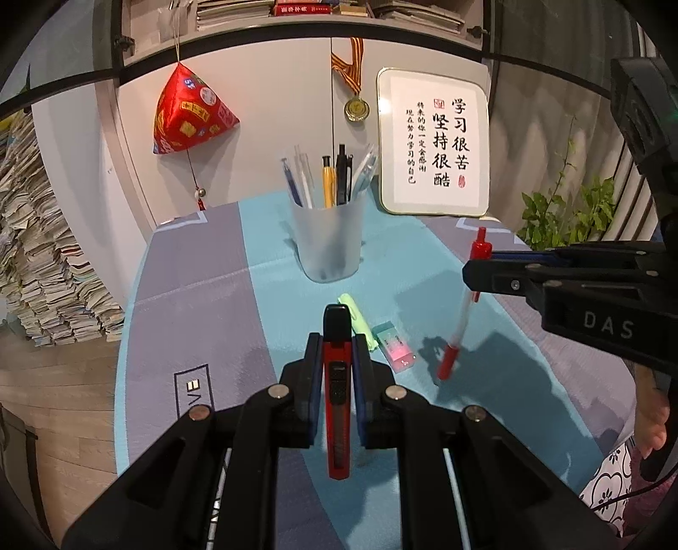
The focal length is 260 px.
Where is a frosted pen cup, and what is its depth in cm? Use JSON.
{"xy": [328, 235], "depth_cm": 24.5}
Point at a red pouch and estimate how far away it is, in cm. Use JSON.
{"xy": [191, 115], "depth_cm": 34.4}
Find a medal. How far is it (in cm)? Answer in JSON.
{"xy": [356, 109], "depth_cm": 55.0}
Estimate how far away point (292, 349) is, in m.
0.23
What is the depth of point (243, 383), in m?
0.20
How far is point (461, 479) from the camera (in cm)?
5.1
